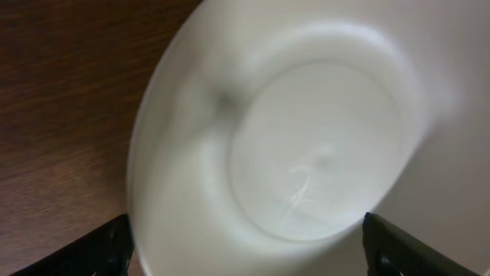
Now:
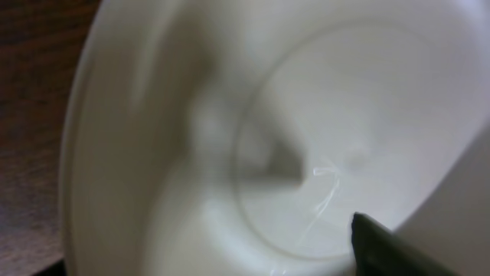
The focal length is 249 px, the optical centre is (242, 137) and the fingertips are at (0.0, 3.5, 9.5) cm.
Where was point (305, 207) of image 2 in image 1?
[283, 197]
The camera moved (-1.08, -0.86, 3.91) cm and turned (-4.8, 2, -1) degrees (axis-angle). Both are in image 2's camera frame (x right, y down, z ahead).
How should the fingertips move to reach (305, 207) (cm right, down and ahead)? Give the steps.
Same point in image 1: (283, 197)
Lens distortion: small
With the camera's turn undone = (283, 197) rotated by (4.8, -2, 1) degrees = (273, 176)
Shift in x = 273 - 305 = -32 px
Pixels from centre = 273 - 242 = 31 px
Depth = (focal length * move right - pixels from centre * move ahead) / shift = (249 * (-1.08) - 31 * 3.91) / (-32) = (-268.92 - 121.21) / (-32) = -390.13 / (-32) = 12.2 cm
Right of the camera = (x - centre x) * depth / focal length = (305 - 242) * 12.2 / 249 = 3.1 cm
Down from the camera = (y - centre y) * depth / focal length = (207 - 137) * 12.2 / 249 = 3.4 cm
From the fingertips = (right, down, depth) - fingertips = (3.1, 3.4, 12.2) - (0.0, 3.5, 9.5) = (3.1, -0.1, 2.7) cm
If I closed now, would that point be between the fingertips? no
